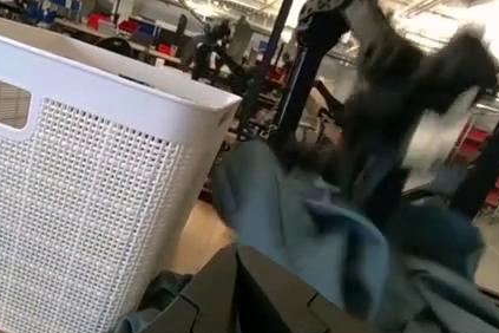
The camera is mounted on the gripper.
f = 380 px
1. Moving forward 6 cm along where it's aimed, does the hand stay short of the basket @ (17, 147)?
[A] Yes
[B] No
[A] Yes
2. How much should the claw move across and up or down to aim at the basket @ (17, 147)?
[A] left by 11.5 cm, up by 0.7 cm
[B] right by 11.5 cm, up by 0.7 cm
[A] left by 11.5 cm, up by 0.7 cm
